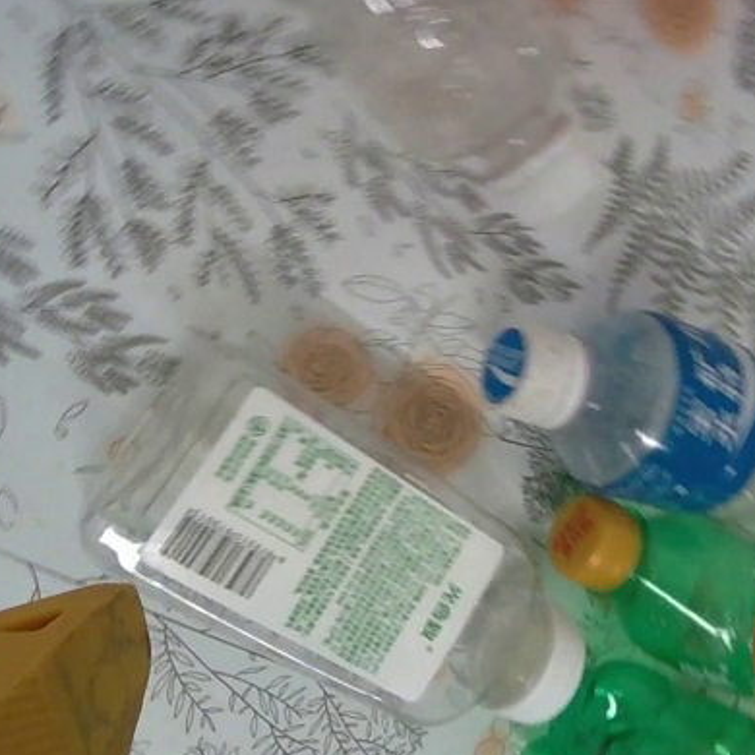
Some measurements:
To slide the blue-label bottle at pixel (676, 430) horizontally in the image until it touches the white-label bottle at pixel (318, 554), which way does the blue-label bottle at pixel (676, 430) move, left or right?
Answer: left
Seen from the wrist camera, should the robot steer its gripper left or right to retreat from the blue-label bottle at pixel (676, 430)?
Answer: left
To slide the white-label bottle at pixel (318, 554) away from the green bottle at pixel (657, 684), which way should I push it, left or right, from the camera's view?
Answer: left
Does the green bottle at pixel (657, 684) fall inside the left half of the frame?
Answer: no
